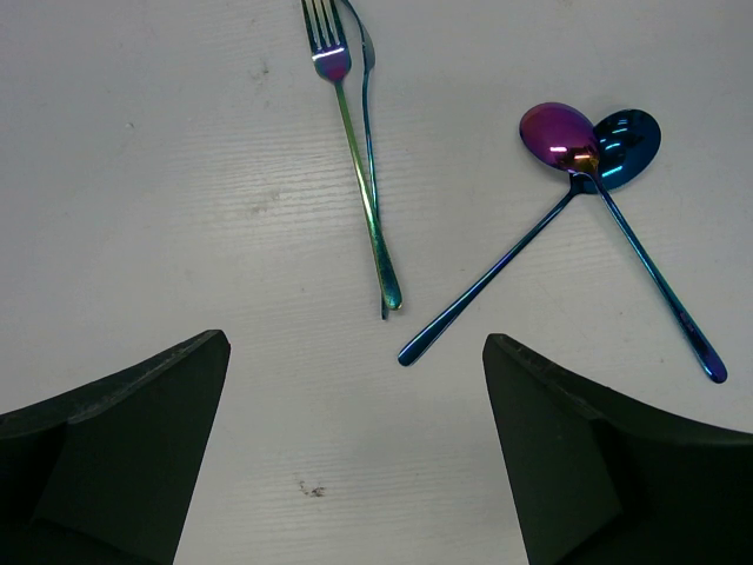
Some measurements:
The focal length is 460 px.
Query: Straight-line check: does the slim shiny blue metal fork seen at 331,53 lie more than 14 centimeters from the fingertips? True or false?
Result: True
Query: Looking at this photo, which direction (right or left) should the gripper shift to line up with the purple spoon seen at 555,132?
Result: right
Query: Would a 39 centimeters forward shift leave the gripper's fingertips beyond the purple spoon seen at 555,132? True or false?
Result: True
